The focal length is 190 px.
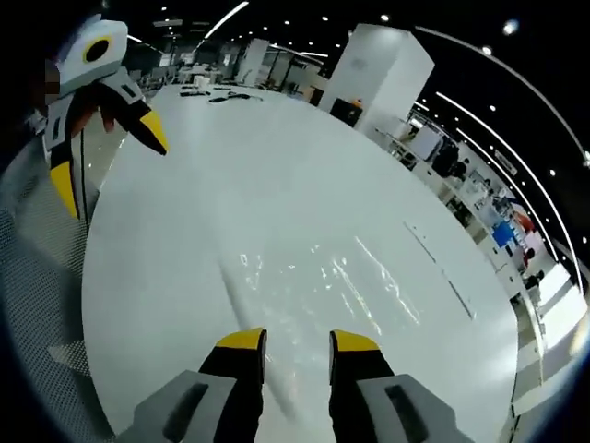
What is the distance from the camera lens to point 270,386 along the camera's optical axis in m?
0.132

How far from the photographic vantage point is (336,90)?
7.343 ft

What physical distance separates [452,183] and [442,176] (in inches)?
6.71

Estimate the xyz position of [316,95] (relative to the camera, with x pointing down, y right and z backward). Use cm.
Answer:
(-234.1, 34.9, -257.5)

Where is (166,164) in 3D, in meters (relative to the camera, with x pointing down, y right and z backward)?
(-0.130, -0.231, -0.274)

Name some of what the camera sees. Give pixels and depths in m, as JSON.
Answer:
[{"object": "bag", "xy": [323, 277], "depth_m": 0.234}]

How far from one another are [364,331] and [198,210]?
258mm

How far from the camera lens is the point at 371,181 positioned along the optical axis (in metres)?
0.532

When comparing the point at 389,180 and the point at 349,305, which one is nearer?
the point at 349,305

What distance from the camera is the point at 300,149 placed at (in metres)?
0.498

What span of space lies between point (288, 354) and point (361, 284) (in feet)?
0.460

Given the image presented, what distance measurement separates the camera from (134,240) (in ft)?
0.555

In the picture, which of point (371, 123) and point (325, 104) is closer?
point (371, 123)

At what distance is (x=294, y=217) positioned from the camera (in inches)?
11.51

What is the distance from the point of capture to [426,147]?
1.757 m

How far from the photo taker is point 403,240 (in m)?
0.370

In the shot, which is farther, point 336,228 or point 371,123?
point 371,123

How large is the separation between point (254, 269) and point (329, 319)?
0.099 m
